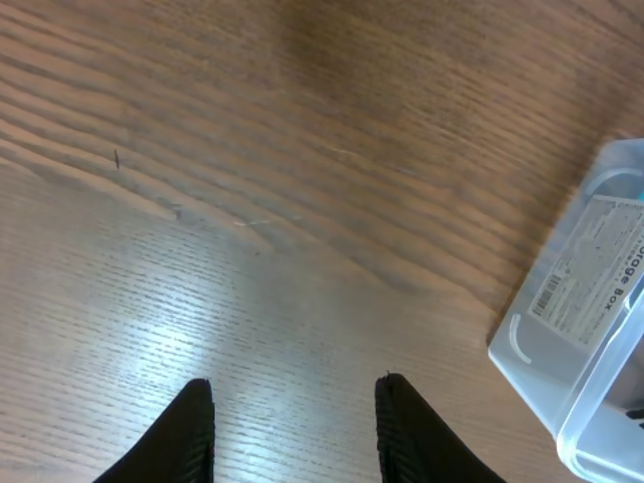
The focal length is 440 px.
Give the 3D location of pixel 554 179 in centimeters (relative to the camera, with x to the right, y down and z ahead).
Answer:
(15.0, -4.0, 28.2)

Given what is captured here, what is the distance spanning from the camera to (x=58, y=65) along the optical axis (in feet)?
0.751

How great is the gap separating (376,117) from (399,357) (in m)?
0.157

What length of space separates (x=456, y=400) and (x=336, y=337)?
10.2cm

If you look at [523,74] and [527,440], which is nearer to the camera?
[523,74]

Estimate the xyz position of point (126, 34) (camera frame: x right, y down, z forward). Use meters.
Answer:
(-0.104, -0.111, 0.230)

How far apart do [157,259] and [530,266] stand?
0.791ft

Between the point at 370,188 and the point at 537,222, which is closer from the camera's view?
the point at 370,188

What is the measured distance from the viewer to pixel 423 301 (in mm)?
288

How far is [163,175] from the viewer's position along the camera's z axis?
0.815 feet

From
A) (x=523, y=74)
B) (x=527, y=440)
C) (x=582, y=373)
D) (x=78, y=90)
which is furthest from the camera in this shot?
(x=527, y=440)

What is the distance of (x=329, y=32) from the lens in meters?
0.244

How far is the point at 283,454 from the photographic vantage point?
29.9 cm

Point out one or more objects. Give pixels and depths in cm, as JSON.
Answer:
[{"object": "table", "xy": [153, 203], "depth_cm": 25.1}]

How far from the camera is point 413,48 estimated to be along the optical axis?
253mm

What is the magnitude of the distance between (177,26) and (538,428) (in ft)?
1.185

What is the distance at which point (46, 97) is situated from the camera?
232 millimetres

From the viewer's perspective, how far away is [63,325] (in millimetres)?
259
